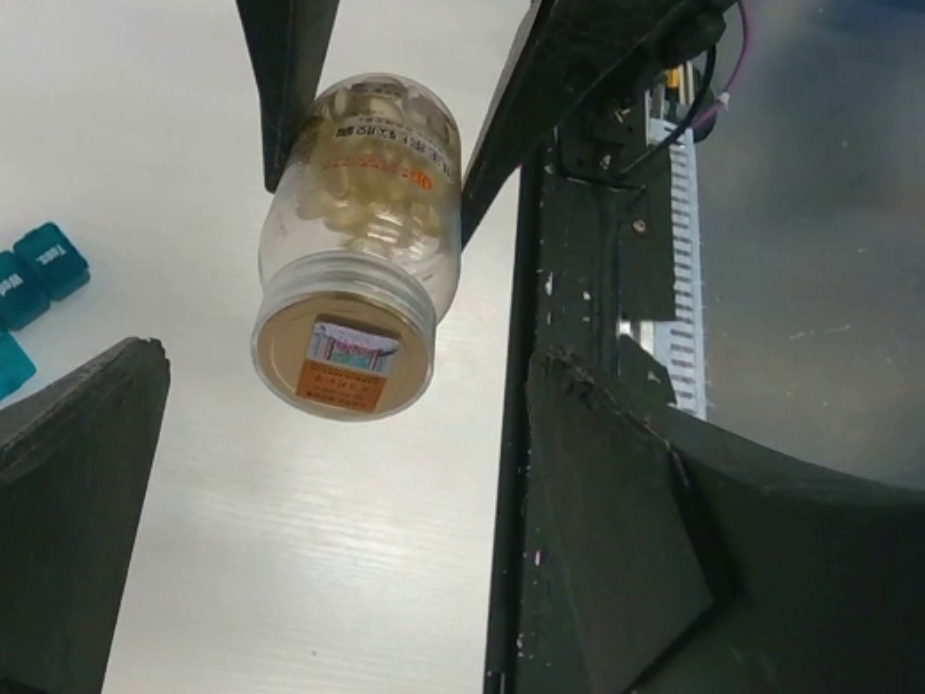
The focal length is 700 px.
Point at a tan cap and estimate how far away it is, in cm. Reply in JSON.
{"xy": [341, 355], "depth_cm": 14.7}
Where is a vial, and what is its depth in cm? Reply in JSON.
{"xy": [361, 240], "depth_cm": 15.2}
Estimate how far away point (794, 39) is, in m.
0.623
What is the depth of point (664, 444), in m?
0.089
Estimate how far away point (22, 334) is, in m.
0.409
